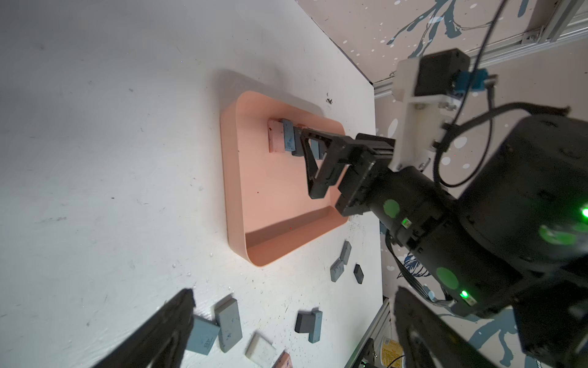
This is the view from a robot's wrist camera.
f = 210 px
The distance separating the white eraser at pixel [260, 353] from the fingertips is 23.6 cm.
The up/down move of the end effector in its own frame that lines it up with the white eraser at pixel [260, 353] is 21.8 cm down.
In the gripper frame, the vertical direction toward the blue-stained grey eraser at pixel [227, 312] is down.
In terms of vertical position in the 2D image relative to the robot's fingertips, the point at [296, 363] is further down.
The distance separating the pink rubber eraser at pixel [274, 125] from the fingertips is 24.4 cm.
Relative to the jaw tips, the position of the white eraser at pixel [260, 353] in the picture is lower.
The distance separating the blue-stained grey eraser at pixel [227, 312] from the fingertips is 17.8 cm.
